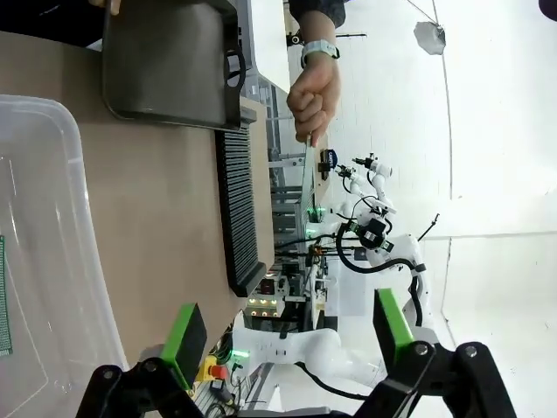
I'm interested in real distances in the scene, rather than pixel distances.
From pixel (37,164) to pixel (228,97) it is 0.5 metres.
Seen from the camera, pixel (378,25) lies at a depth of 3.7 metres.
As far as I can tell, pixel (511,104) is 3.5 metres from the camera.
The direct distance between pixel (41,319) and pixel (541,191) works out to 5.4 metres.
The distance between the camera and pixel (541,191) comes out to 3.6 metres.
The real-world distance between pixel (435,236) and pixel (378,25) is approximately 3.1 metres.
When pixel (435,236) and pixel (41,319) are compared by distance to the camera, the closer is pixel (41,319).
